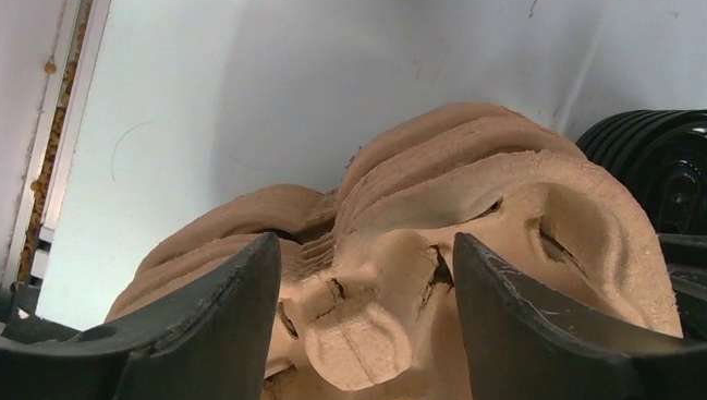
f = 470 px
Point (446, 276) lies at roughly 19 cm from the camera.
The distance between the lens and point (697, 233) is 24 cm.
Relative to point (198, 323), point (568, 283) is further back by 9 cm.
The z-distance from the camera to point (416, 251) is 18 cm.
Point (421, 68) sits 29 cm from the camera.
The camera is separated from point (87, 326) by 34 cm.
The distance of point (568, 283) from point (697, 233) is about 12 cm.
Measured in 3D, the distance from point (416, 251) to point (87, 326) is 27 cm.
